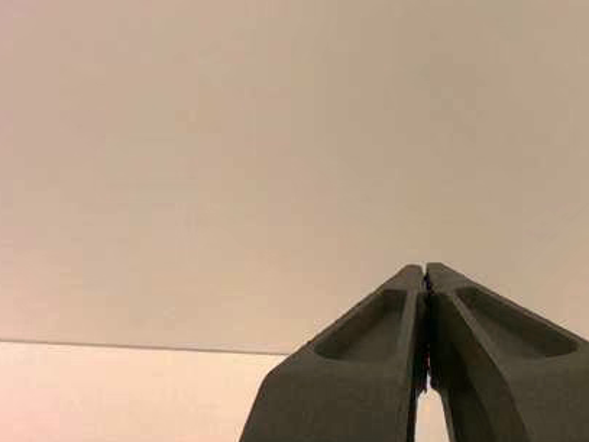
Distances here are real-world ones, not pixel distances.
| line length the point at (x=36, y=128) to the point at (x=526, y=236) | 47.0 centimeters |
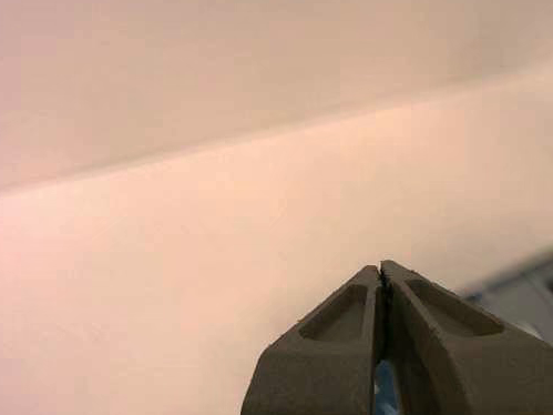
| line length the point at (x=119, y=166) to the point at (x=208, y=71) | 15.0 centimeters |
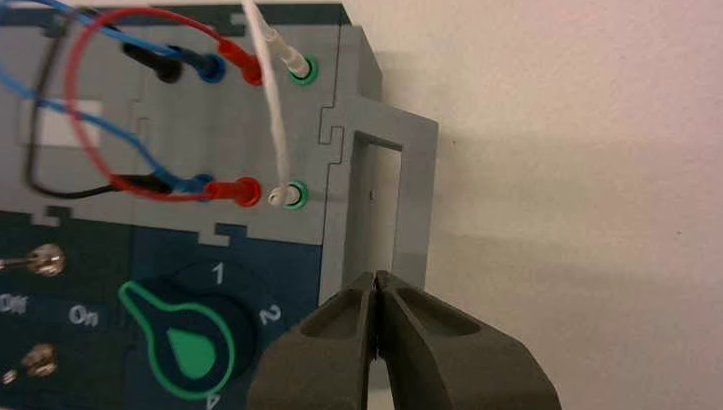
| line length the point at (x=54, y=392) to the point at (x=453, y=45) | 28.4 centimeters |
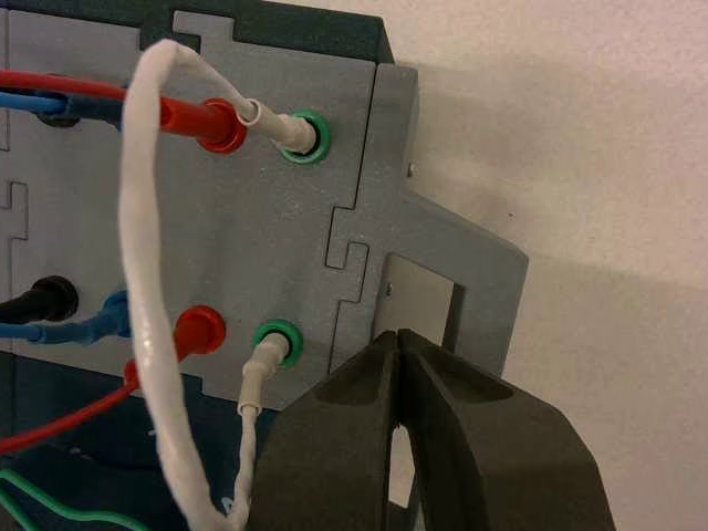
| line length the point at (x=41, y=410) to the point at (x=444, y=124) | 15.6 centimeters |
